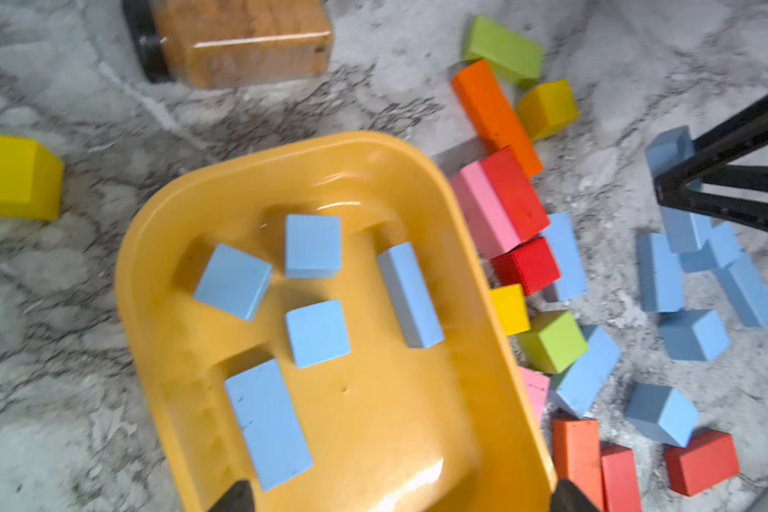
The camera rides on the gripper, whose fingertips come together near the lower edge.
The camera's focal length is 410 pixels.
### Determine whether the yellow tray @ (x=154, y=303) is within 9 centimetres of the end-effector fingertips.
No.

